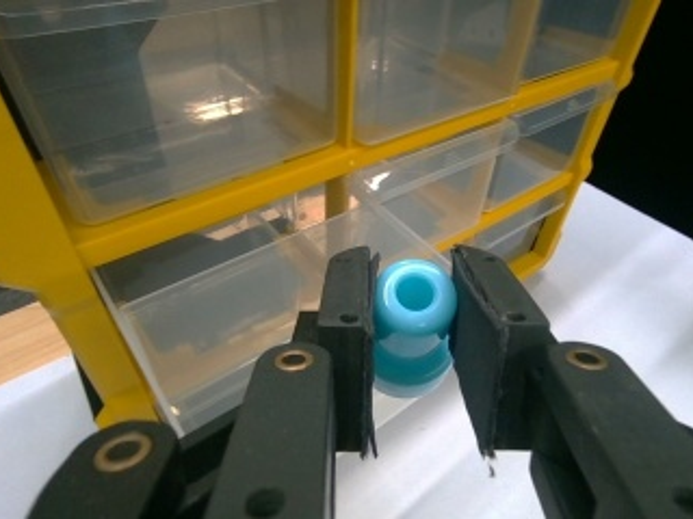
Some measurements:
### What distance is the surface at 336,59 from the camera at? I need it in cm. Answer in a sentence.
The camera is 19.2 centimetres from the surface at 336,59.

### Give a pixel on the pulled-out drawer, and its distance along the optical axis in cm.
228,293, 19.6 centimetres

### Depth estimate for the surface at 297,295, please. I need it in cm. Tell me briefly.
Depth: 22.1 centimetres.

